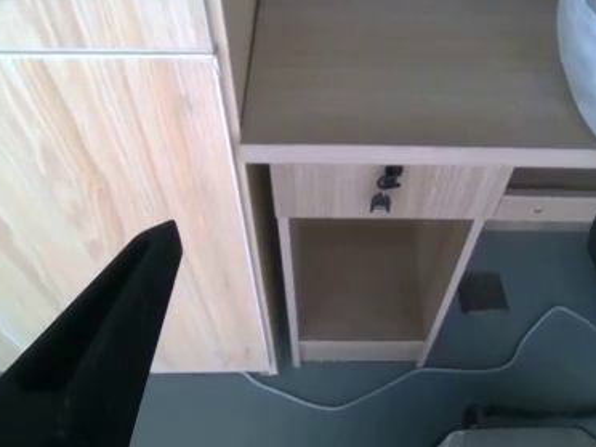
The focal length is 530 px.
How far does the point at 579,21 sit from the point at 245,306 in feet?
2.136

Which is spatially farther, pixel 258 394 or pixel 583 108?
pixel 258 394

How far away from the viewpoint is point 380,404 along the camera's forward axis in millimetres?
1201

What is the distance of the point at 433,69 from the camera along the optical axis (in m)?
0.663

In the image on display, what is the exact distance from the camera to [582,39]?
1.875 feet

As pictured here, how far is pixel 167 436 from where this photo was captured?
47.02 inches

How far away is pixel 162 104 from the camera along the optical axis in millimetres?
551

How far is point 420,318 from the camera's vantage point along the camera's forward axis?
45.72 inches

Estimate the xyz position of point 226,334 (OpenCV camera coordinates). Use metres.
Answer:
(-0.138, 0.216, 1.010)

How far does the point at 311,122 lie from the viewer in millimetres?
610

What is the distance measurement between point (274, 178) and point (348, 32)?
226mm

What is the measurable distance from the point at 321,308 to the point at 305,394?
22.7 cm

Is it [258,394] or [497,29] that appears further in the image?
[258,394]

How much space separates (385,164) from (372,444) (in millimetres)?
795

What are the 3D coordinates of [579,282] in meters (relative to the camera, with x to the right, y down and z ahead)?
(0.749, 0.157, 1.327)

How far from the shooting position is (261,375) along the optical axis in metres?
1.270

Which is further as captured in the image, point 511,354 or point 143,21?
point 511,354

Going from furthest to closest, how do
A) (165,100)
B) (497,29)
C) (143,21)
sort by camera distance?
1. (497,29)
2. (165,100)
3. (143,21)

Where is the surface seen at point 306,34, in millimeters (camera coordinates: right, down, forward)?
(13, -249, 701)

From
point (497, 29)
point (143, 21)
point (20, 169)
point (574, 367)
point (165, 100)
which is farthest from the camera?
point (574, 367)

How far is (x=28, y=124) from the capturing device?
574 millimetres

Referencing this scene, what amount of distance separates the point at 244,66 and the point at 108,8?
17.7cm

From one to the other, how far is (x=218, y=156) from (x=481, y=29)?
1.319 feet
